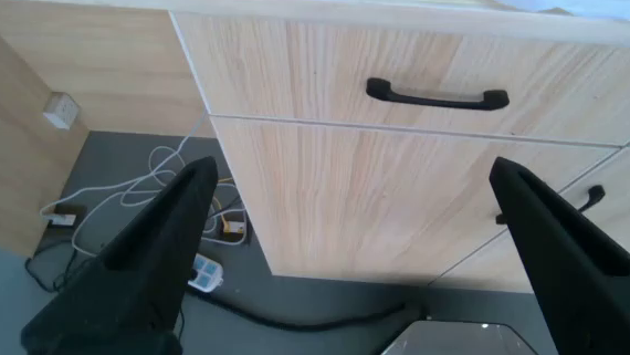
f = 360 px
Query: How far does point [127, 118] lie from the point of view of this shot? (Unit: centimetres)
Result: Approximately 112.0 centimeters
Query: How far is point [279, 156] from point [81, 216]? (Unit: centimetres)
Result: Approximately 89.8 centimeters
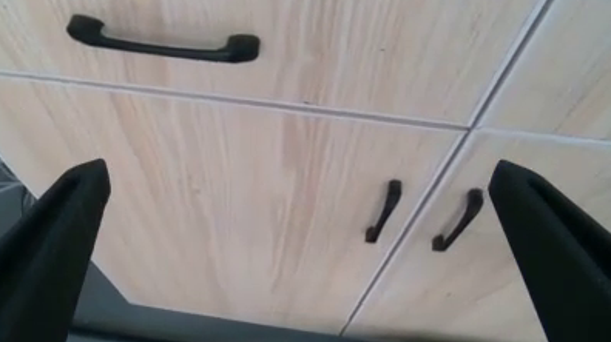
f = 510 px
Query: How far does point [412, 93] lie from the point of view of this shot? (Unit: centimetres)
Result: Approximately 34.8 centimeters
Query: How far is point [451, 51] from point [463, 77]? (Unit: centimetres)
Result: Approximately 2.6 centimeters
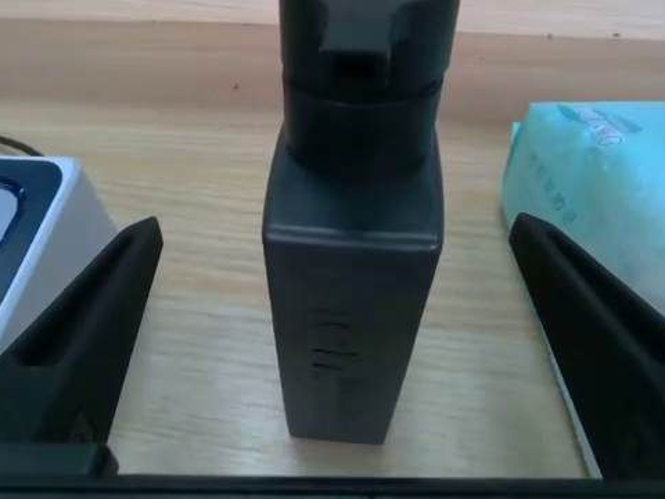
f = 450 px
Query: How far does point [446, 316] lie from the point of view of this shot? (Unit: centimetres)
Result: Approximately 20.2 centimeters
Query: How far is point [268, 93] from point [345, 251]? (Unit: centimetres)
Result: Approximately 26.9 centimeters
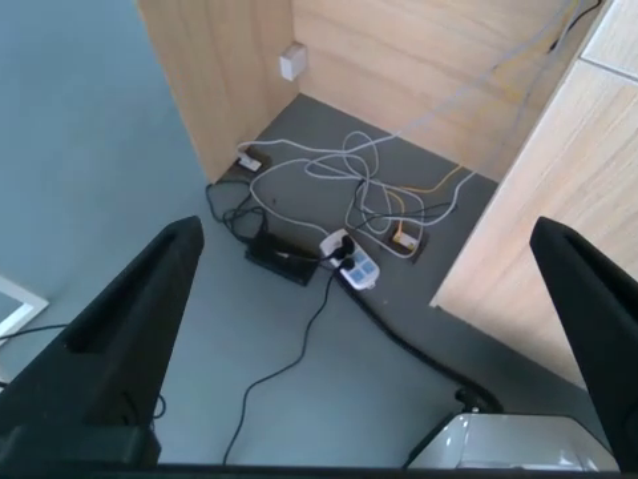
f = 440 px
Query: How far does point [227, 172] lie from the point of view of this shot? (Unit: centimetres)
Result: Approximately 123.1 centimeters
Query: How far is point [388, 450] from point [378, 136]? (Unit: centimetres)
Result: Approximately 82.3 centimeters
